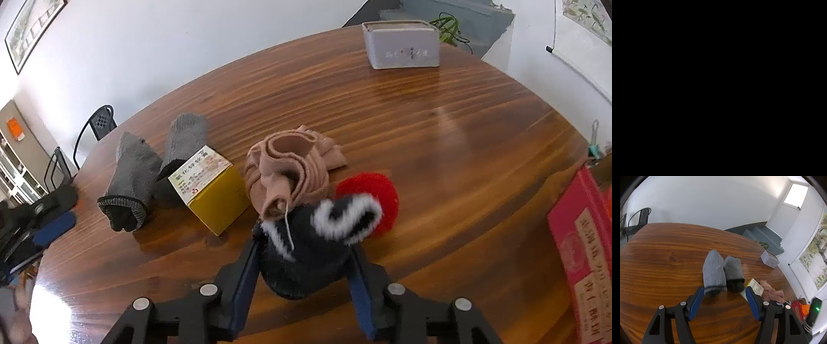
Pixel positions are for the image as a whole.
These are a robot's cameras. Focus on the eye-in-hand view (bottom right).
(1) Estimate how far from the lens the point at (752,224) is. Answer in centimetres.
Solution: 162.9 cm
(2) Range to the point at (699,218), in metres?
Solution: 1.326 m
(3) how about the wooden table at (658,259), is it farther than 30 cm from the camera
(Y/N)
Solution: N
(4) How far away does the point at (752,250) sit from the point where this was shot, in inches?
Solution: 19.4 in
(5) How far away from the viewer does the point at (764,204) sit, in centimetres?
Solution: 122.8 cm
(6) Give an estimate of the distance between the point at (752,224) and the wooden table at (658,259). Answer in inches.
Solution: 76.9 in
